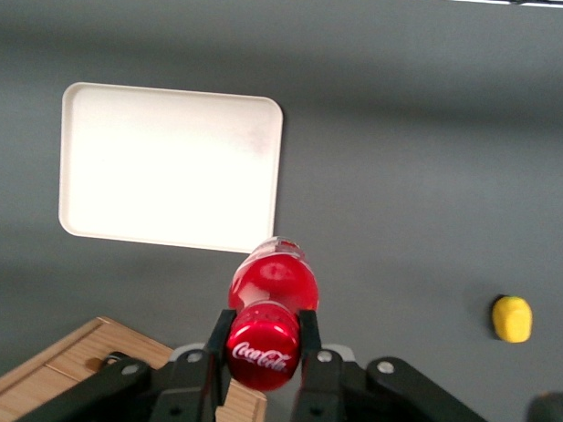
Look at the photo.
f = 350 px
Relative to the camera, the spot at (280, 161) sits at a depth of 60.2 centimetres.
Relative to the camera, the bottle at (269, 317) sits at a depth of 12.5 centimetres.
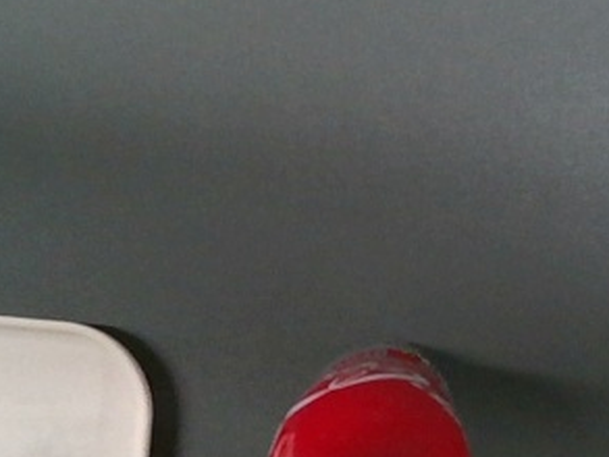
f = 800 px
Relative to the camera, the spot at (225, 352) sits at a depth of 30.8 centimetres.
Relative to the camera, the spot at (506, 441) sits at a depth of 29.3 centimetres.
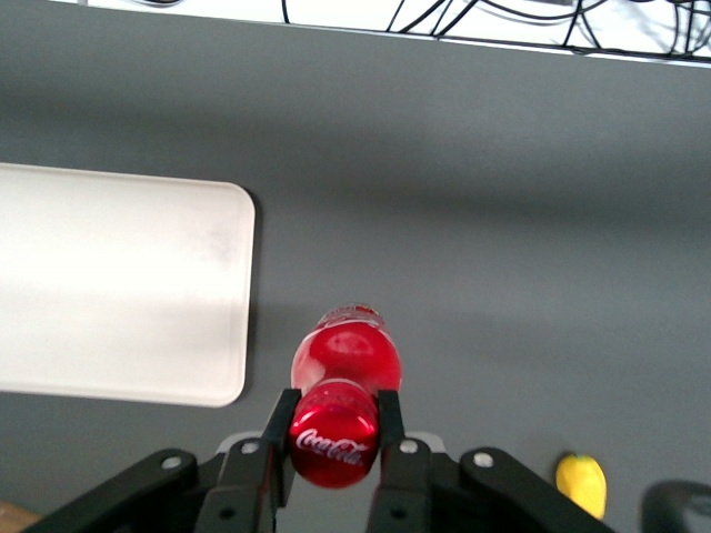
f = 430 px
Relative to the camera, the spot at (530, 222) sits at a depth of 51.2 centimetres.
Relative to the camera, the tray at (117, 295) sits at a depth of 50.6 centimetres.
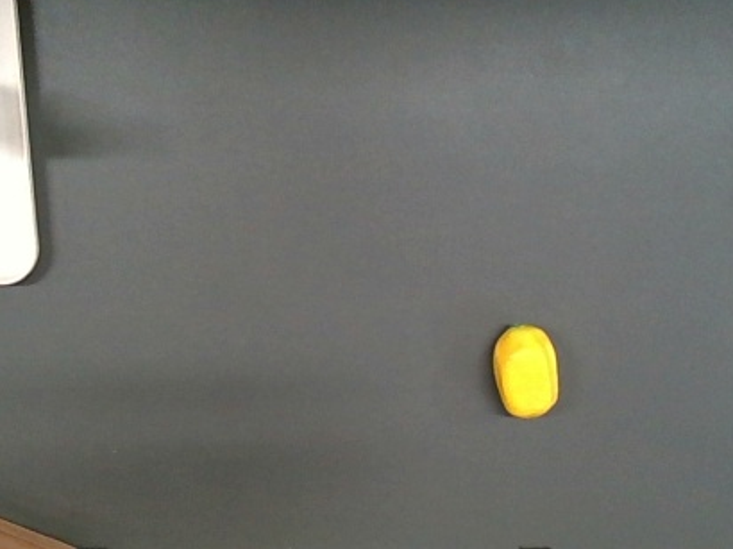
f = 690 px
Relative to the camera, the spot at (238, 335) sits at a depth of 60.9 centimetres.
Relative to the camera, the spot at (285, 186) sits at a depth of 58.9 centimetres.
